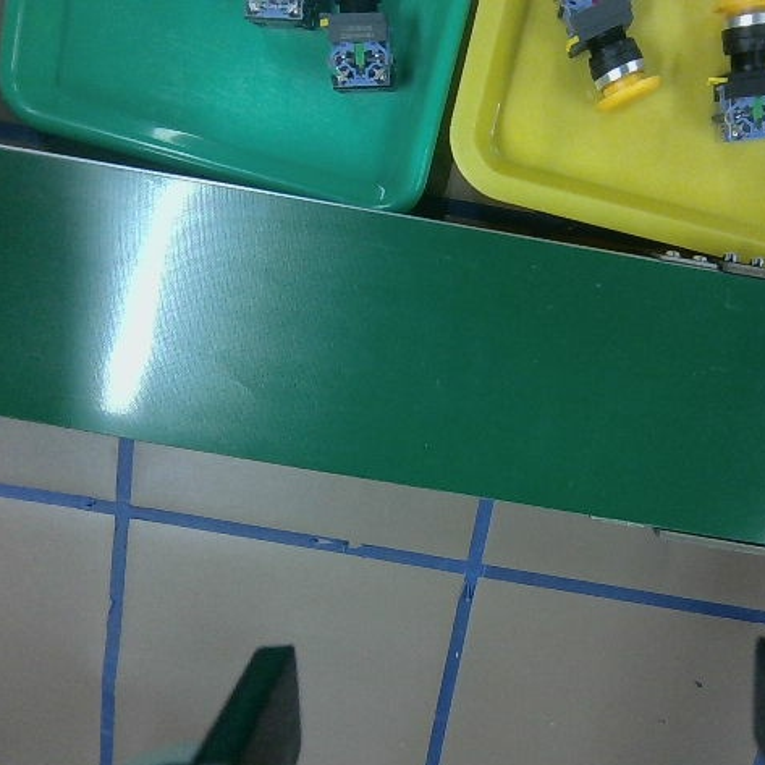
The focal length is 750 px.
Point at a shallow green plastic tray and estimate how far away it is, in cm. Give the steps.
Location: (173, 81)
Edges: (10, 105), (443, 105)
Size in pixels = 443 - 10 = 433 px
Actual size ≈ 24.8 cm
Depth = focal length × actual size / size in pixels = 750 × 24.8 / 433 = 43.0 cm
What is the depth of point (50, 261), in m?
0.407
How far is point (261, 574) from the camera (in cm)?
52.7
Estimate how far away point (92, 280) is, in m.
0.409
